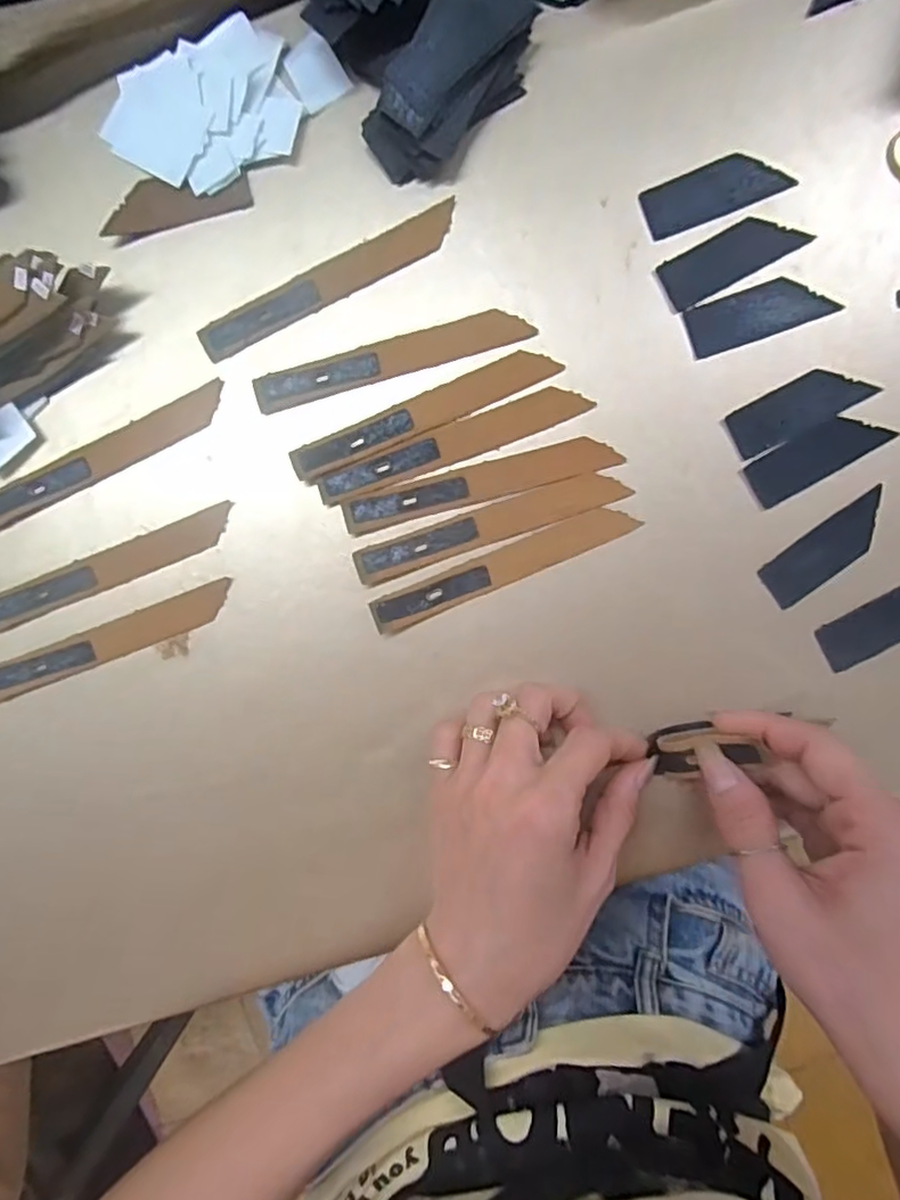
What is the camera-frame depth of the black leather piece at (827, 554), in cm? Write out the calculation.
Opposite edges: (760, 581), (882, 494)
Real size parallel to the image plane ~ 6.7 cm
Apparent size = sqrt((882 - 760)**2 + (581 - 494)**2) = 150 px
Focal length ~ 640 px
Distance = focal length * real size / apparent size = 640 * 6.7 / 150 = 28.6 cm
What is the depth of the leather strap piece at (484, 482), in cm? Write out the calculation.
Opposite edges: (345, 519), (612, 448)
Real size parallel to the image plane ~ 12.5 cm
Apparent size = sqrt((612 - 345)**2 + (519 - 448)**2) = 276 px
Distance = focal length * real size / apparent size = 640 * 12.5 / 276 = 29.0 cm
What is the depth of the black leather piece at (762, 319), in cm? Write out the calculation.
Opposite edges: (694, 356), (842, 305)
Real size parallel to the image plane ~ 7.0 cm
Apparent size = sqrt((842 - 694)**2 + (356 - 305)**2) = 157 px
Distance = focal length * real size / apparent size = 640 * 7.0 / 157 = 28.5 cm
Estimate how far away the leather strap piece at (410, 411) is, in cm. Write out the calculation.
Opposite edges: (294, 471), (550, 358)
Real size parallel to the image plane ~ 12.6 cm
Apparent size = sqrt((550 - 294)**2 + (471 - 358)**2) = 280 px
Distance = focal length * real size / apparent size = 640 * 12.6 / 280 = 28.8 cm
